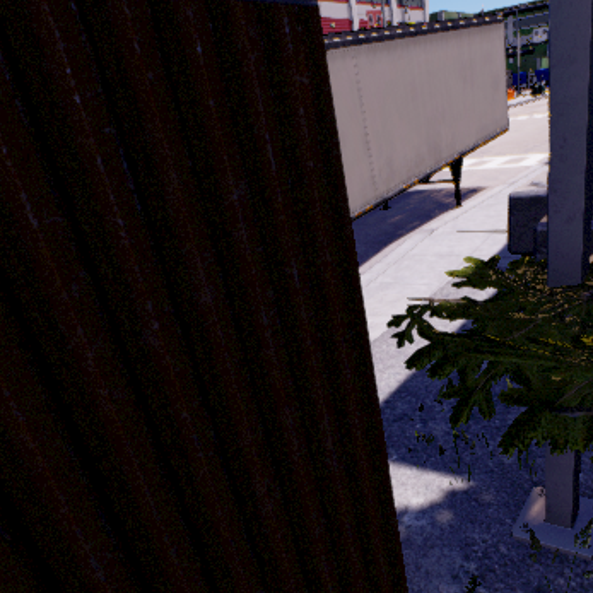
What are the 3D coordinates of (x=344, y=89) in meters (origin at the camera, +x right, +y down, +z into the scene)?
(0.88, -3.33, 9.75)

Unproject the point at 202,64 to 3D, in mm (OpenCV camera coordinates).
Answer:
(-197, -509, 1393)

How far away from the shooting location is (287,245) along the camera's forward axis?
5.37 ft

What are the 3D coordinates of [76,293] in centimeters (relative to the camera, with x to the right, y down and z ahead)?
(-42, 1, 116)

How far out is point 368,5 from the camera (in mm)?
59395

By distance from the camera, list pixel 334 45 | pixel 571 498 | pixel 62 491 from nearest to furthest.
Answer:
1. pixel 62 491
2. pixel 571 498
3. pixel 334 45

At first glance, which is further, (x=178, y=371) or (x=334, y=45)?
(x=334, y=45)

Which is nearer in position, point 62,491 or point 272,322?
point 62,491

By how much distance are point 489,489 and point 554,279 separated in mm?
1800

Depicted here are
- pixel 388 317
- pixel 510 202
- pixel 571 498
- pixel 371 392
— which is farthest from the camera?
pixel 510 202

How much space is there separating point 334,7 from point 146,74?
5963 centimetres

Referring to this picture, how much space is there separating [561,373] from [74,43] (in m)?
1.05

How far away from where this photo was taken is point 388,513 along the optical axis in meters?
2.18

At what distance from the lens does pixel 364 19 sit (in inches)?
2325

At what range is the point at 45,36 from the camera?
44.4 inches

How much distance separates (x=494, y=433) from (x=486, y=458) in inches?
14.9

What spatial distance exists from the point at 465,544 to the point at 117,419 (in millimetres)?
2879

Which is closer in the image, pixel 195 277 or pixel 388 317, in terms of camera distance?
pixel 195 277

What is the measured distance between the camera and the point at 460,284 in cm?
295

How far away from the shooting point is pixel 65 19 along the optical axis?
3.79 ft

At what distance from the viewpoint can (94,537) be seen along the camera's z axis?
1181mm

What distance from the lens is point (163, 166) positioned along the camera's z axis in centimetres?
131

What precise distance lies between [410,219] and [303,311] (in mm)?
12609
